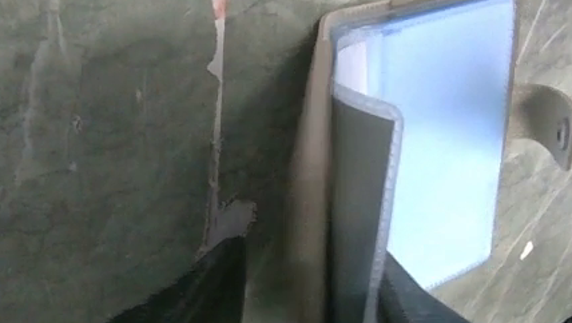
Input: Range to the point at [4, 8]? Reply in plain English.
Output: Relative to the camera, the point at [4, 8] sits at a depth of 10.2 centimeters.
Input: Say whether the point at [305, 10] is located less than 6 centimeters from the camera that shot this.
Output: no
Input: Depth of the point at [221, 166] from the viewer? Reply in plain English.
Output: The point at [221, 166] has a depth from the camera of 14.2 centimeters.
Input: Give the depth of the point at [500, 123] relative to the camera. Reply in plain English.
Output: Along the camera's viewing axis, the point at [500, 123] is 19.4 centimeters out.
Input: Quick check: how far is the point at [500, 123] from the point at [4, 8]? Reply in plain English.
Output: The point at [4, 8] lies at a distance from the point at [500, 123] of about 15.3 centimeters.
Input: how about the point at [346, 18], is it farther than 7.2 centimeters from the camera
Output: yes
